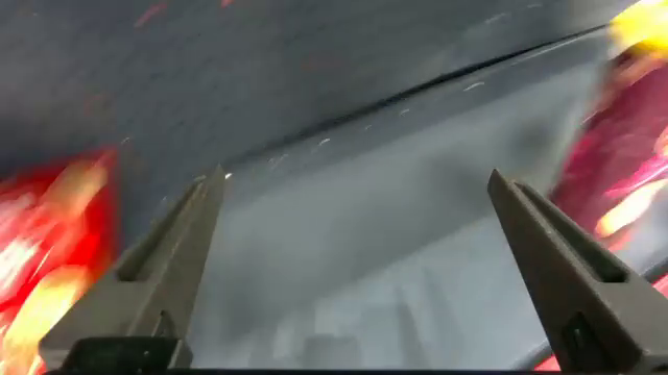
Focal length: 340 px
Estimate the camera's range to the spot at pixel (513, 204).
Options: 0.053 m | 0.110 m
=> 0.110 m
